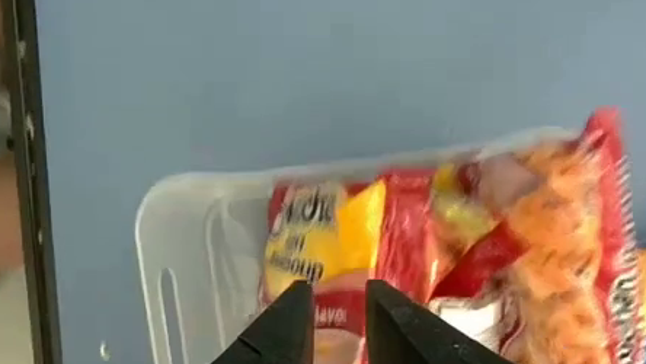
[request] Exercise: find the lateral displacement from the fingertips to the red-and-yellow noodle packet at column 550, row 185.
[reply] Approximately 3.3 inches right.
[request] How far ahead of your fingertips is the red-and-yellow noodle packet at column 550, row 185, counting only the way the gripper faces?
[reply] 3.0 inches in the pointing direction.
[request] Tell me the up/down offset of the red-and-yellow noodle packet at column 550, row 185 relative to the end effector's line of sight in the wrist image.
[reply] You need 0.3 inches up.
